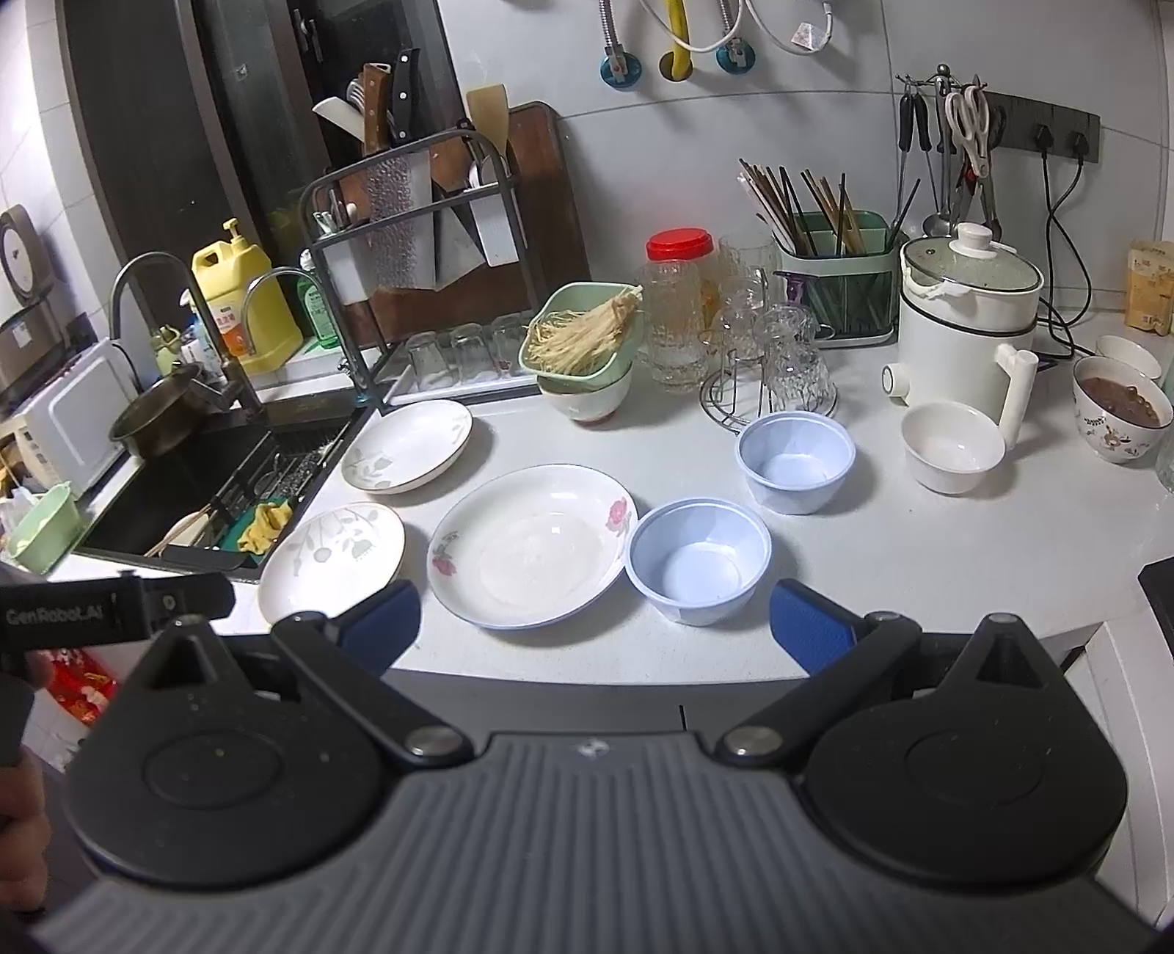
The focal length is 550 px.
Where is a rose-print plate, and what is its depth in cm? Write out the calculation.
Pixel: (532, 544)
Opposite edges: (429, 582), (635, 513)
Apparent size = √((635 − 429)² + (582 − 513)²) = 217 px
True size ≈ 20.0 cm
Distance from the camera = focal length × true size / apparent size = 550 × 20.0 / 217 = 50.7 cm
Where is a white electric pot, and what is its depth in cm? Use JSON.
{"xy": [968, 293], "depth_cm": 42.4}
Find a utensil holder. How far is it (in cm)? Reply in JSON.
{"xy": [853, 296], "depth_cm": 65.8}
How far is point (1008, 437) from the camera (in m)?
0.447
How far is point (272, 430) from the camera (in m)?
0.901
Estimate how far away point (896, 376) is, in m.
0.554
